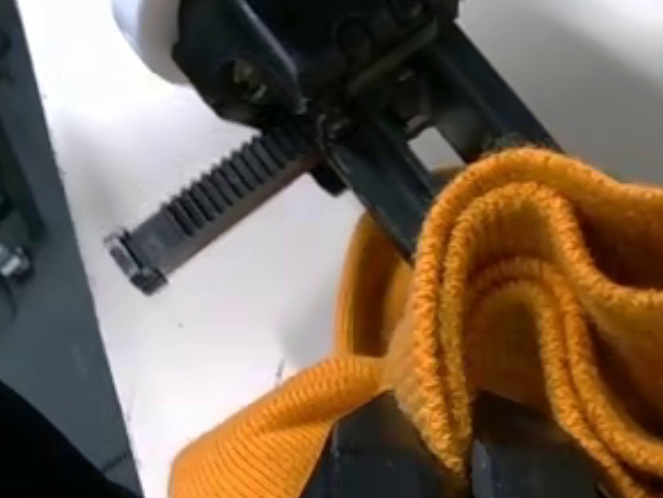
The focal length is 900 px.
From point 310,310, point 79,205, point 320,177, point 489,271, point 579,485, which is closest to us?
point 579,485

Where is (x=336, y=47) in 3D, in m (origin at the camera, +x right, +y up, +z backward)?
(0.001, 0.030, -0.140)

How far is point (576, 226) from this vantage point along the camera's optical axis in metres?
0.09

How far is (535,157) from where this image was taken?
9.4 cm

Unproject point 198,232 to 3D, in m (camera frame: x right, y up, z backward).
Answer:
(-0.025, 0.003, -0.173)

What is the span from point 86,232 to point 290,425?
0.611 feet

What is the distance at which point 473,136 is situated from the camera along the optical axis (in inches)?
5.97

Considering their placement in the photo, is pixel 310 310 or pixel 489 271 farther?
pixel 310 310

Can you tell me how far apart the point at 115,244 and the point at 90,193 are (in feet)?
0.42

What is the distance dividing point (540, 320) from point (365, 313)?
8.8 centimetres

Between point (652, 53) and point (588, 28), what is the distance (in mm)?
19

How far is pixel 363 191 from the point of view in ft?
0.51

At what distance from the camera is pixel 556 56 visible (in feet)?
0.70

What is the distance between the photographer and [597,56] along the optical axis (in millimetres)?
206

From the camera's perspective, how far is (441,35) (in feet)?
0.49

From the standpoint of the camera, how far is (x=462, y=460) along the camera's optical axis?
3.04 inches

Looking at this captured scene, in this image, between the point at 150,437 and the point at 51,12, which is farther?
the point at 51,12

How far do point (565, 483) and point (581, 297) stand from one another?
2.4 centimetres

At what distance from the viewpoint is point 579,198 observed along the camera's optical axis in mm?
94

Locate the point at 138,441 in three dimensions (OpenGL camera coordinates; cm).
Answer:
(-4.8, -4.8, -22.2)

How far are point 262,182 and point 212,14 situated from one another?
0.120 ft

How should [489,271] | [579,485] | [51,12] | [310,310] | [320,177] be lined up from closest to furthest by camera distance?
[579,485] → [489,271] → [320,177] → [310,310] → [51,12]
